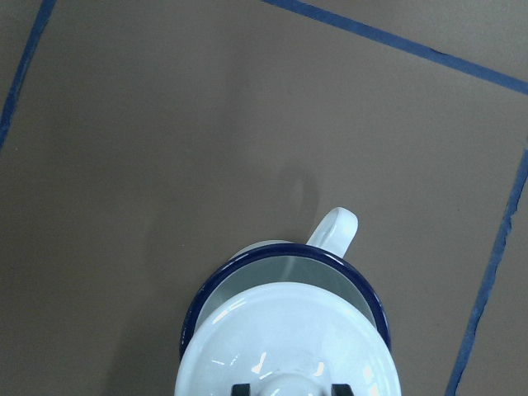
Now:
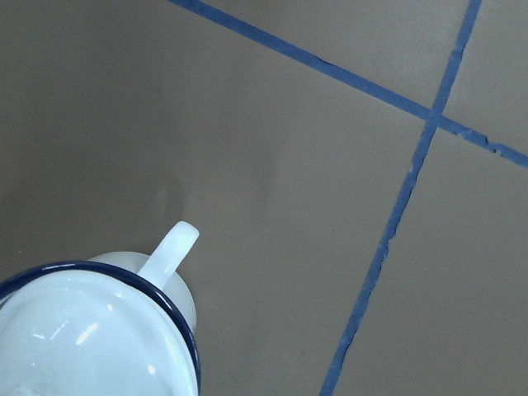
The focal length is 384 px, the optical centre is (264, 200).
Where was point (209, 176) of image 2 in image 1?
[339, 168]
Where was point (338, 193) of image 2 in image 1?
[460, 174]
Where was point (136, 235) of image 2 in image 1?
[279, 225]
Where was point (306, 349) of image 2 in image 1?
[440, 321]
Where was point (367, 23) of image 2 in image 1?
[475, 12]
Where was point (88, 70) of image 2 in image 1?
[227, 81]
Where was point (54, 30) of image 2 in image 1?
[194, 48]
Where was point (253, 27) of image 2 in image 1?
[369, 27]
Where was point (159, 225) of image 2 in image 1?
[299, 215]
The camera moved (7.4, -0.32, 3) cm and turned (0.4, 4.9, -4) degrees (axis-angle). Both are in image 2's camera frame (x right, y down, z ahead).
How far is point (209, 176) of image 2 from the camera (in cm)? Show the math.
In image 1: (339, 168)
Lens distortion: small
Without the rotation = (339, 168) rotated by (-0.4, -4.9, 4) degrees = (307, 175)
Shift in x = 307 - 209 = 98 px
Pixels from centre = 307 - 264 = 43 px
Depth = (focal length × move right - pixels from centre × move ahead) / shift = (384 × 7.4 - 43 × 3) / 98 = (2841.6 - 129) / 98 = 2712.6 / 98 = 27.7 cm
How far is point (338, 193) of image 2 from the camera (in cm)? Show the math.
In image 1: (460, 174)
Lens distortion: small
Without the rotation = (460, 174) rotated by (-0.4, -4.9, 4) degrees = (421, 190)
Shift in x = 421 - 338 = 83 px
Pixels from centre = 421 - 264 = 157 px
Depth = (focal length × move right - pixels from centre × move ahead) / shift = (384 × 7.4 - 157 × 3) / 83 = (2841.6 - 471) / 83 = 2370.6 / 83 = 28.6 cm
